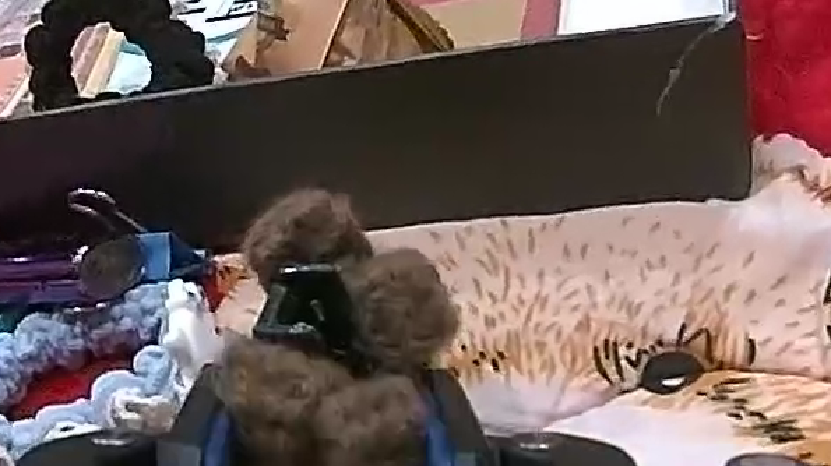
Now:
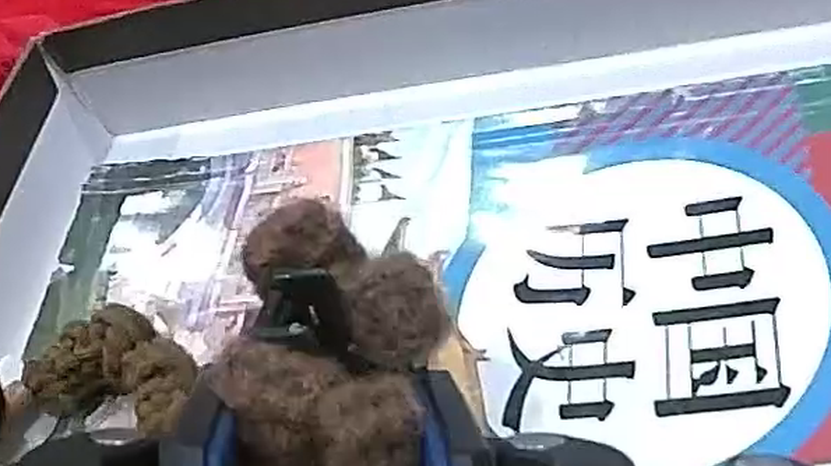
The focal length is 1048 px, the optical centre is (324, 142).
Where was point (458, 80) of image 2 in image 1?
out of view
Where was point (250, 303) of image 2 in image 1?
[35, 13]
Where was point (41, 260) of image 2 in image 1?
out of view
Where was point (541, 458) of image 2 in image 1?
on the gripper
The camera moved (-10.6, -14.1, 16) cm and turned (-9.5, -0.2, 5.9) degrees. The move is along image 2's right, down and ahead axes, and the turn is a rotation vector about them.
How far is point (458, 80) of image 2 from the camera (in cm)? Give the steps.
In image 1: out of view, so can't triangulate
Estimated depth ≈ 25.5 cm
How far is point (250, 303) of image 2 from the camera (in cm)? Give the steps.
In image 1: (35, 13)
Lens distortion: too large to triangulate
Estimated depth ≈ 23.2 cm
